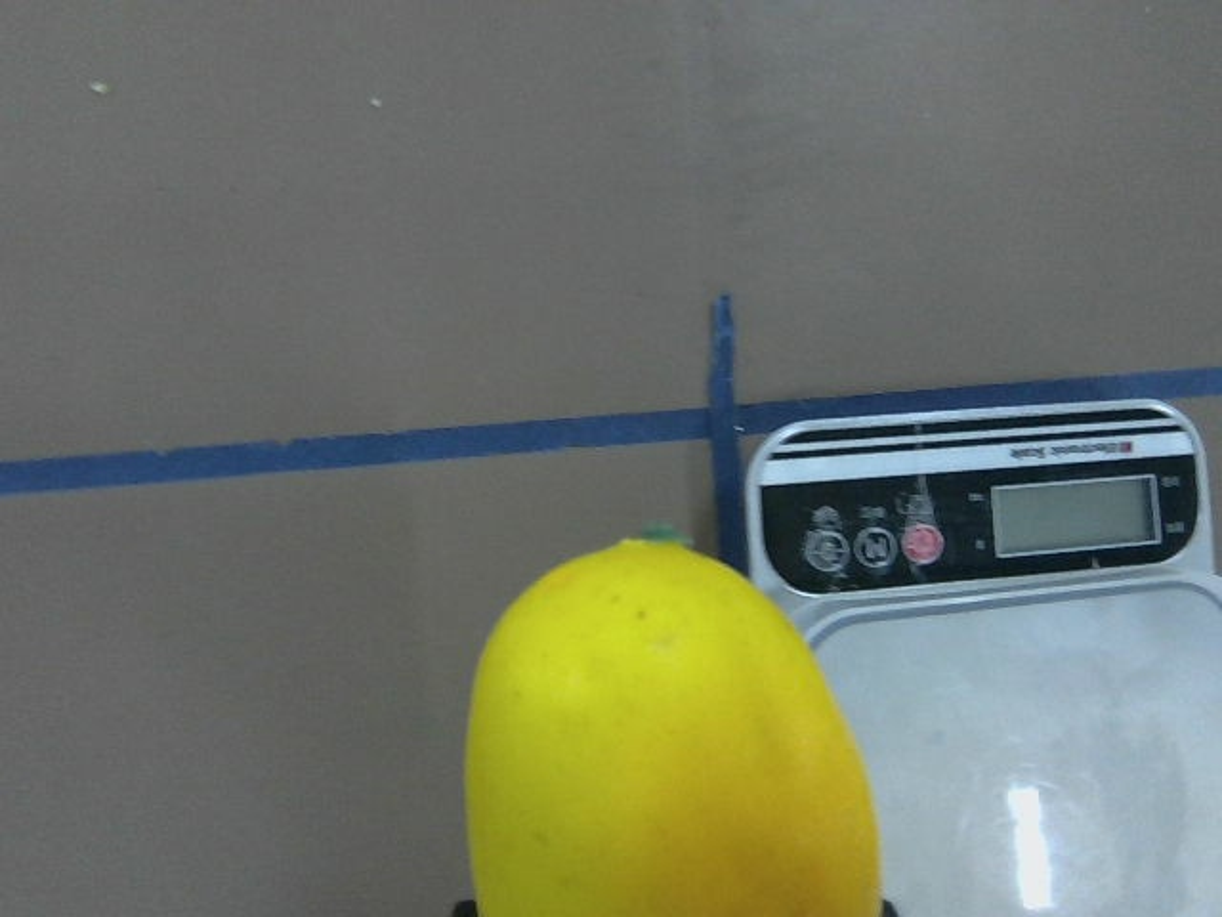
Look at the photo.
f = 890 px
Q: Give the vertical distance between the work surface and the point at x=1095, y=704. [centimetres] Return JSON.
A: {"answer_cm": 3.6}
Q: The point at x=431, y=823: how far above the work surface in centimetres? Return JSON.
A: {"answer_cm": 0.0}
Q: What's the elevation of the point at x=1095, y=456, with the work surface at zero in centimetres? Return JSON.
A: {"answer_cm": 2.4}
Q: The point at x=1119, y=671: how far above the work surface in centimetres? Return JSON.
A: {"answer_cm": 3.6}
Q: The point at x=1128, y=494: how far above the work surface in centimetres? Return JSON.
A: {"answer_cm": 2.5}
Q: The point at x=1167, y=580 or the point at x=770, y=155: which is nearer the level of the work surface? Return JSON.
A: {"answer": "point at x=770, y=155"}
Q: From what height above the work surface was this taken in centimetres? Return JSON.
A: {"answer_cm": 27.1}
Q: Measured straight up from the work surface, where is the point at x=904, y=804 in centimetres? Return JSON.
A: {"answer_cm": 3.8}
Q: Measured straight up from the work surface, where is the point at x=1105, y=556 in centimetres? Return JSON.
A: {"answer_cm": 2.6}
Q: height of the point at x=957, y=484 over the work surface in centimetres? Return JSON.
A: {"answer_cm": 2.6}
